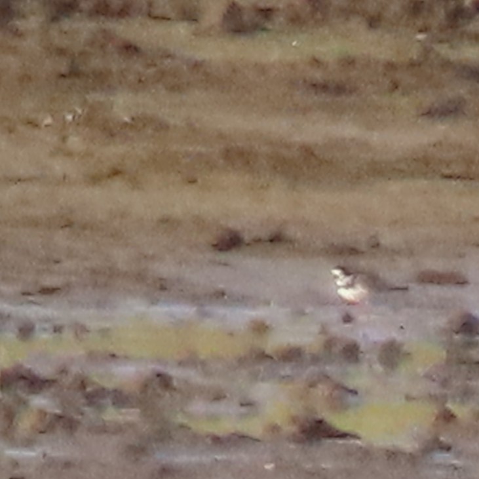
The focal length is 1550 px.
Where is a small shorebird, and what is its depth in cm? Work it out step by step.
Pixel: (359, 285)
Edge pixels: (333, 280), (408, 289)
Span in pixels = √((408 − 333)² + (289 − 280)²) = 76 px
True span ≈ 18.0 cm
Distance = focal length × true span ÷ span in pixels = 1550 × 18.0 ÷ 76 = 367.1 cm
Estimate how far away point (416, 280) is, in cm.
369.7
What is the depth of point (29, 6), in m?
3.481
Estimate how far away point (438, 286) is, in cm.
369.8
